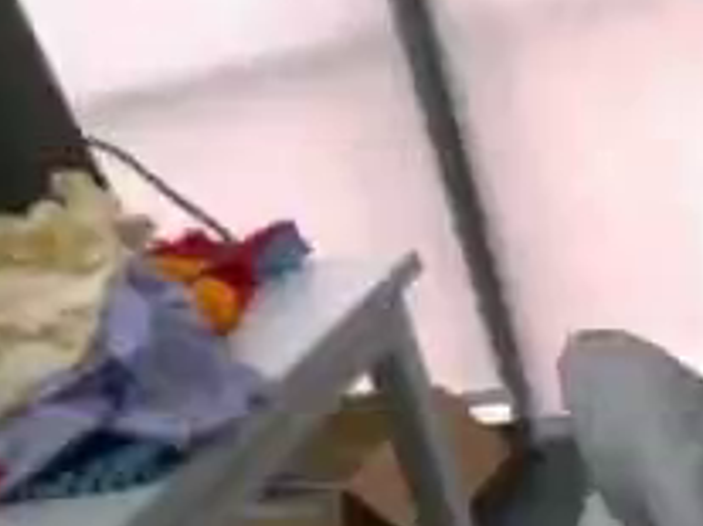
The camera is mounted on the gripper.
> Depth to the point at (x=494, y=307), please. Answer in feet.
7.0 ft
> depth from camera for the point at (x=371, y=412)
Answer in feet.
7.3 ft
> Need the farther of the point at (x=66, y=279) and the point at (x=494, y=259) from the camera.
The point at (x=494, y=259)
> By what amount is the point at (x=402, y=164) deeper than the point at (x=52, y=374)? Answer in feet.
4.5 ft
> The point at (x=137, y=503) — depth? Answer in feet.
2.3 ft
